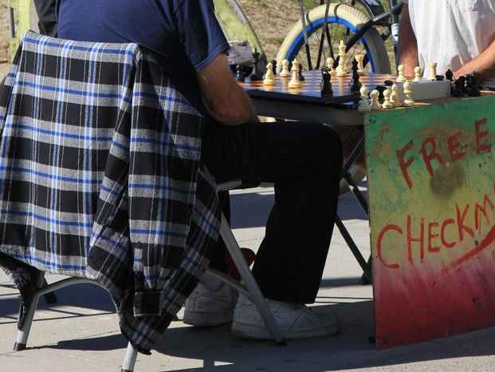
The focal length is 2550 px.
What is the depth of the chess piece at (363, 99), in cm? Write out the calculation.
Edge pixels: (364, 85), (364, 110)
Physical span: about 7.8 cm
Span in pixels = 110 - 85 = 25 px
Distance from the camera = focal length * physical span / span in pixels = 2550 * 7.8 / 25 = 795.6 cm
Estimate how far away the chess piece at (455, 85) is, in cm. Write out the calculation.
Edge pixels: (451, 71), (451, 95)
Physical span: about 8.0 cm
Span in pixels = 95 - 71 = 24 px
Distance from the camera = focal length * physical span / span in pixels = 2550 * 8.0 / 24 = 850.0 cm
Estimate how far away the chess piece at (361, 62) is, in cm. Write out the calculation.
Edge pixels: (359, 49), (361, 73)
Physical span: about 8.2 cm
Span in pixels = sqrt((361 - 359)^2 + (73 - 49)^2) = 24 px
Distance from the camera = focal length * physical span / span in pixels = 2550 * 8.2 / 24 = 871.2 cm
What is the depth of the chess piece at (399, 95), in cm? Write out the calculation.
Edge pixels: (395, 80), (395, 107)
Physical span: about 8.5 cm
Span in pixels = 107 - 80 = 27 px
Distance from the camera = focal length * physical span / span in pixels = 2550 * 8.5 / 27 = 802.8 cm
